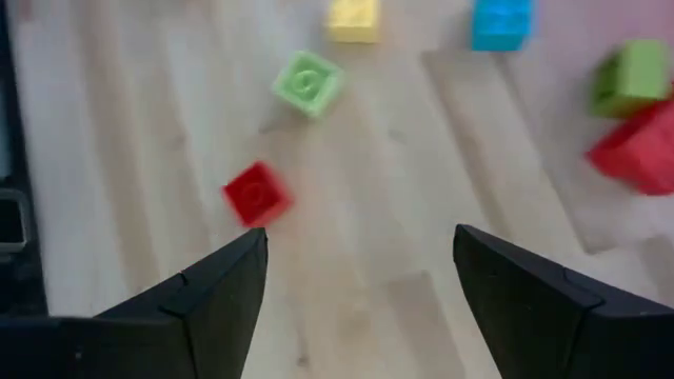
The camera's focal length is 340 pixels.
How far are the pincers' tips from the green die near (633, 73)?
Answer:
approx. 17.5 cm
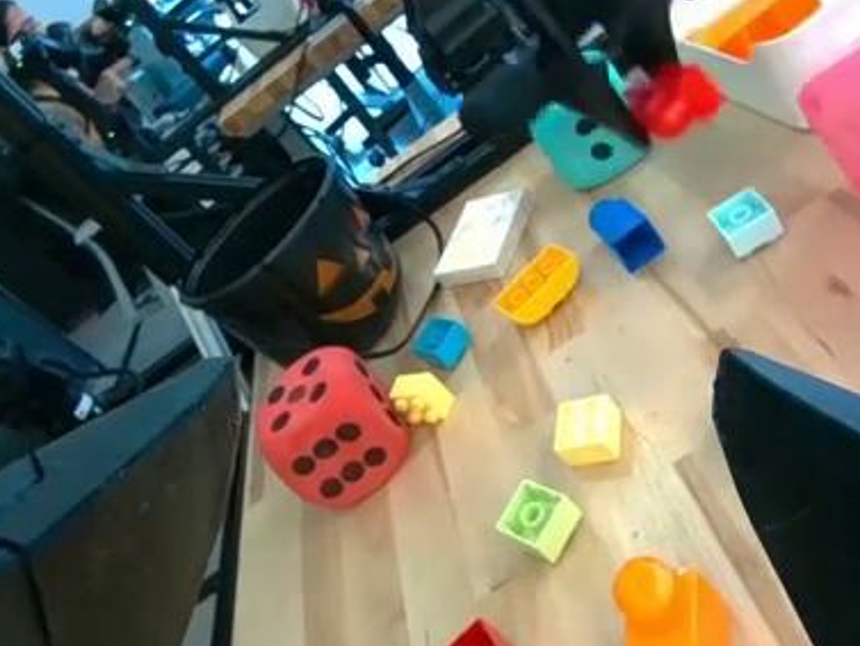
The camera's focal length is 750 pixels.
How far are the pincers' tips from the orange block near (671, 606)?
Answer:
approx. 23.8 cm
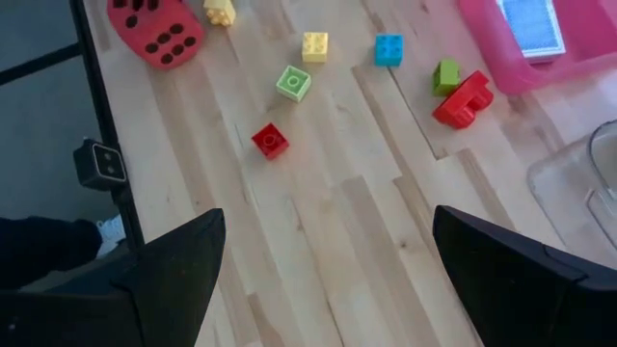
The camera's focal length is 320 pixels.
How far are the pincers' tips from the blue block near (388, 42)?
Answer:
approx. 34.4 cm
